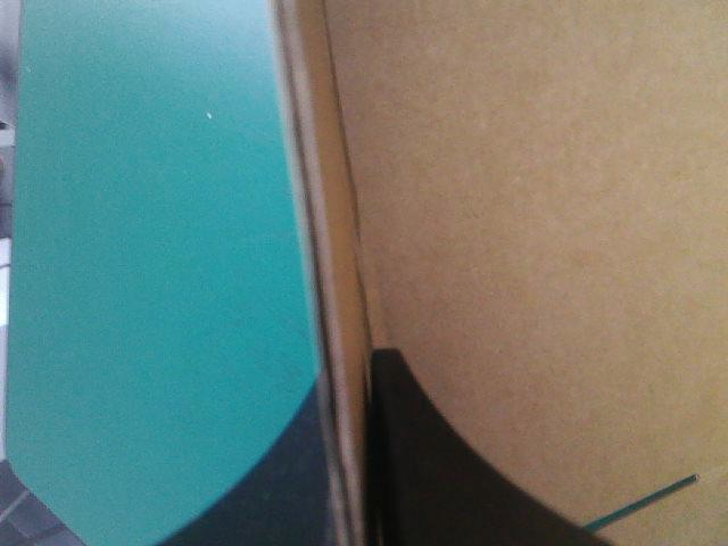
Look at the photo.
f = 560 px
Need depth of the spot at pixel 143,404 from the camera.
~45.1 cm.
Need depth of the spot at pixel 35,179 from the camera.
~44.7 cm.
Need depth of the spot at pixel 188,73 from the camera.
~34.5 cm.
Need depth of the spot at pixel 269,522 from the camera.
~6.2 cm.
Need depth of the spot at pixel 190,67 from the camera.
~34.3 cm.
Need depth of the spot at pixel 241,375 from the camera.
~38.8 cm.
